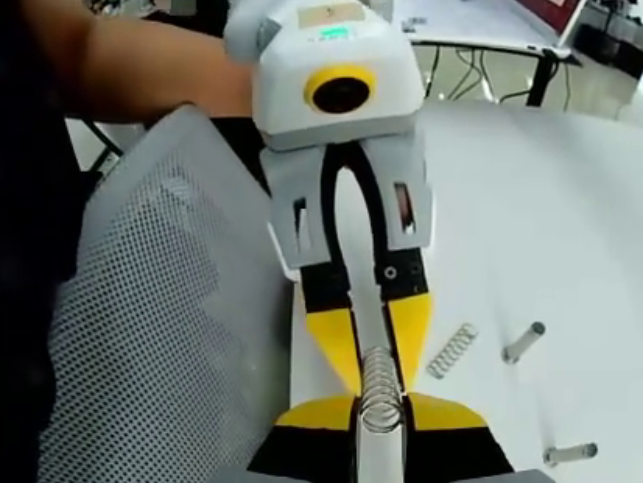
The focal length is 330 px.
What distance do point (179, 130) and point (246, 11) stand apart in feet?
0.443

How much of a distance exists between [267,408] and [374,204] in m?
0.197

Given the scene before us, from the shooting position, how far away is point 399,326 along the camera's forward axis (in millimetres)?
148

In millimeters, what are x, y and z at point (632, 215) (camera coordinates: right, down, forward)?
(434, -43, 310)

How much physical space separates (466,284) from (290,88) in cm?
24.5

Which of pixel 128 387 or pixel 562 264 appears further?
pixel 562 264

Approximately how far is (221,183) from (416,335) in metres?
0.198

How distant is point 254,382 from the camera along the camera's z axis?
0.825 feet

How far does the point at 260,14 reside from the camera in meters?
0.113

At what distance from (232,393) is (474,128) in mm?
471

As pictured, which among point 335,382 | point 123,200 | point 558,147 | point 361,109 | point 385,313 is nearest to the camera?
point 361,109

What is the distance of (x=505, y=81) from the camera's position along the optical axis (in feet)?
7.097

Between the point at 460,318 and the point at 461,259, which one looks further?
the point at 461,259

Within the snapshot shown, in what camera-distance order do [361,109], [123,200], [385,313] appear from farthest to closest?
[123,200] > [385,313] > [361,109]

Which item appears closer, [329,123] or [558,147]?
[329,123]

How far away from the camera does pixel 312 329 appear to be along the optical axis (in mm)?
152

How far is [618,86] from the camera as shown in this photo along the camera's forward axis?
2479 mm

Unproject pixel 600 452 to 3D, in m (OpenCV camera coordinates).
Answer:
(0.227, 0.180, 0.158)

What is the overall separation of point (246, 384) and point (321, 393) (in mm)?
60

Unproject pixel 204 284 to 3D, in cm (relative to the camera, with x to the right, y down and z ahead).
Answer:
(-8.7, 3.1, 23.4)

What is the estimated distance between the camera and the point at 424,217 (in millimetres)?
152

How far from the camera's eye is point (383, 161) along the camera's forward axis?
0.157m

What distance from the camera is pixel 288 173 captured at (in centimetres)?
16.0
